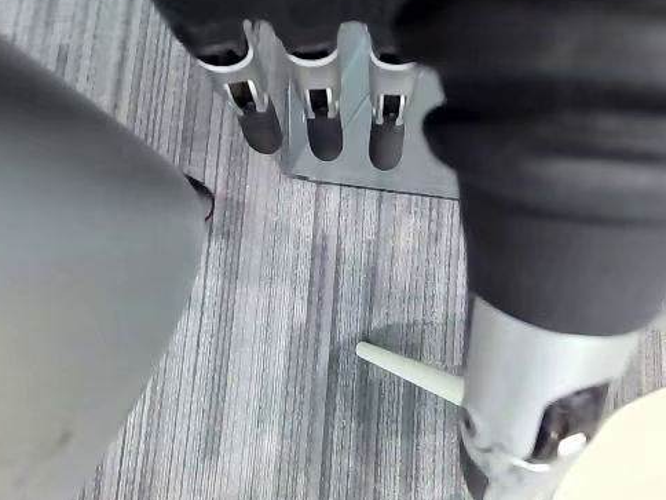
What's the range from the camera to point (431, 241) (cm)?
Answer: 69
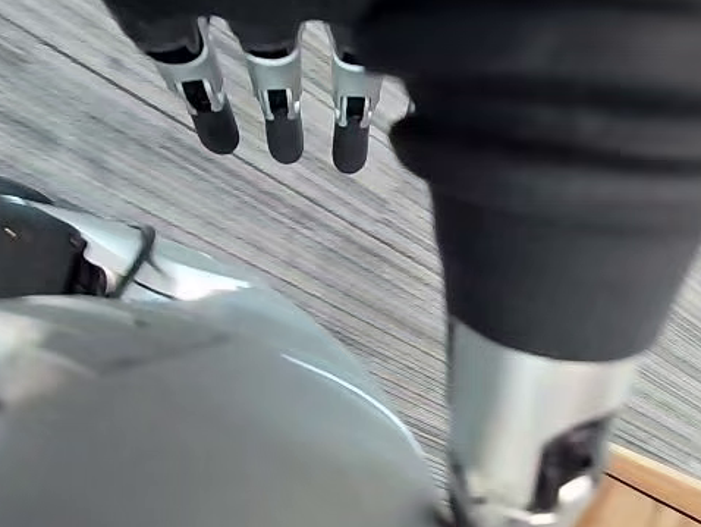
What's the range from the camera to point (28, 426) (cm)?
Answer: 10
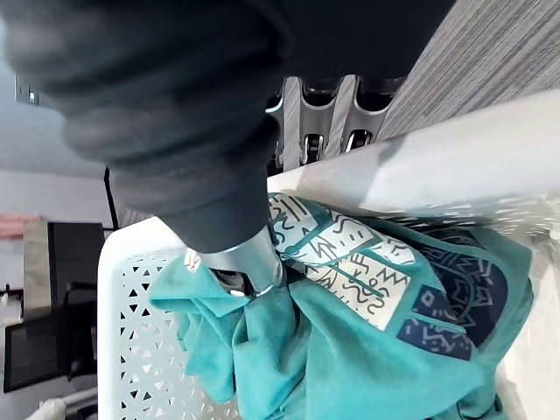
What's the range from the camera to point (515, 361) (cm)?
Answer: 13
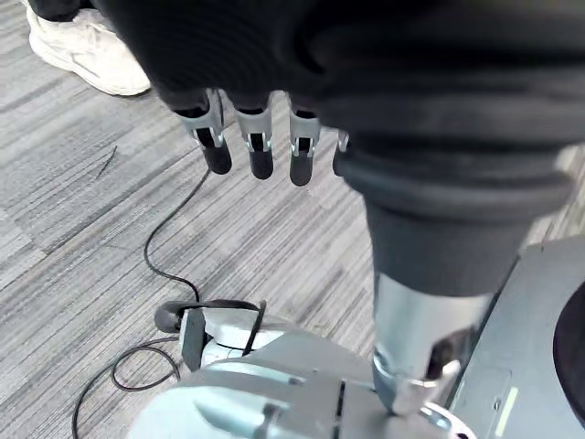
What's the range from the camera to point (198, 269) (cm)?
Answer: 57
